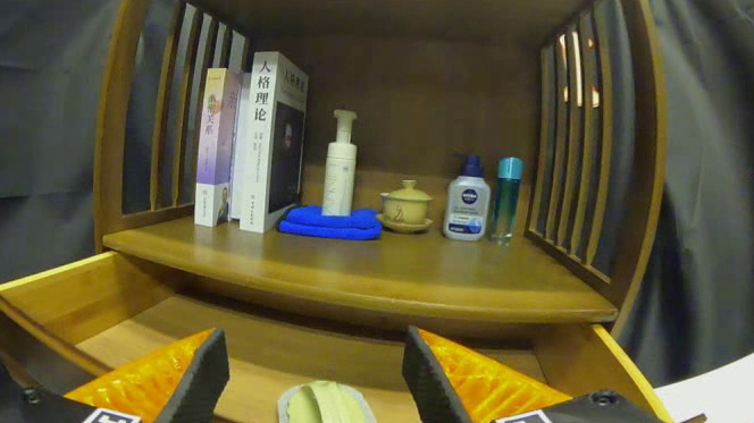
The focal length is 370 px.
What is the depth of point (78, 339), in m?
0.29
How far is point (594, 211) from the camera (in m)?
0.32
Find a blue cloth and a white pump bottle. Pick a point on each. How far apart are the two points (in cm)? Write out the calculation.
Blue cloth: at (304, 222), depth ≈ 48.5 cm
White pump bottle: at (341, 163), depth ≈ 53.2 cm
Difference across the image ≈ 10.4 cm
Depth difference = 53.2 − 48.5 = 4.7 cm
Distance = √(difference across the image² + depth difference²) = √(10.4² + 4.7²) = 11.4 cm
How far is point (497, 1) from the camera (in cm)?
38.7
